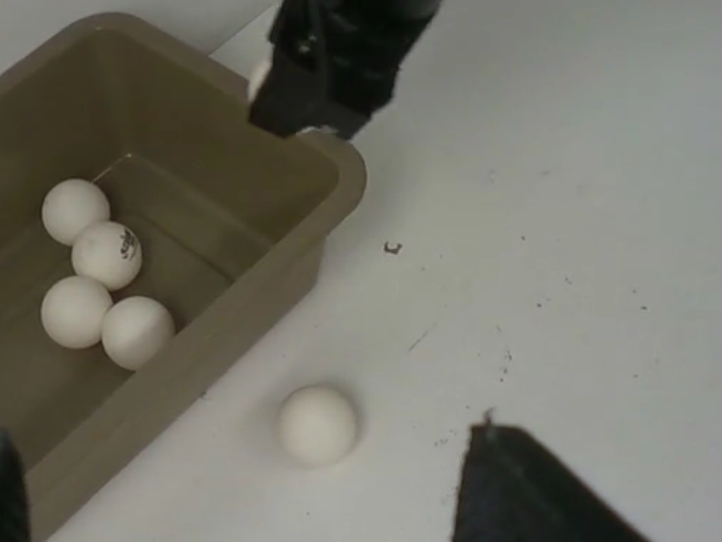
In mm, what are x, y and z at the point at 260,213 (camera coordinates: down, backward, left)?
(-33, -737, 57)

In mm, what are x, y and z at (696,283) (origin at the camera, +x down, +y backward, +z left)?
(6, -708, -175)

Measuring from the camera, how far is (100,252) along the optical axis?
2.304ft

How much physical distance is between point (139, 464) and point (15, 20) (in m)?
0.260

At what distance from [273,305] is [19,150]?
183 millimetres

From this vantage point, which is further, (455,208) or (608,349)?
(455,208)

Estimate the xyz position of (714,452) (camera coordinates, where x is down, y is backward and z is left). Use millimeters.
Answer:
(86, -647, -166)

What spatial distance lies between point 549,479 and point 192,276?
63.9cm

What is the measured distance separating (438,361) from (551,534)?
23.42 inches

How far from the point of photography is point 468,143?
2.561 ft

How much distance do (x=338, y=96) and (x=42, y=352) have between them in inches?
11.84

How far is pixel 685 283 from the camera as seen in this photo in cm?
70.8

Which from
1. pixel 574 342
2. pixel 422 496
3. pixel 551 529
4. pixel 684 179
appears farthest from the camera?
pixel 684 179

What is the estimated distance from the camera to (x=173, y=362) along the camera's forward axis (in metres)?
0.595

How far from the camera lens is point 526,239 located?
0.734m

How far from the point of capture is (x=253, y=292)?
61.6cm

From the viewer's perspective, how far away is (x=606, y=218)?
29.10 inches

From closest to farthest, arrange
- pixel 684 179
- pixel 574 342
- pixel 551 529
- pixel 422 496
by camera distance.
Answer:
pixel 551 529 → pixel 422 496 → pixel 574 342 → pixel 684 179

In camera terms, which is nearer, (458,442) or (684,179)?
(458,442)

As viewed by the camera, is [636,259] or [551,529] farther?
[636,259]

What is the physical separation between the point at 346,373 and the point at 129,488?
5.04 inches

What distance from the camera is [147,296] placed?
688 mm

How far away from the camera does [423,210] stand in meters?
0.753
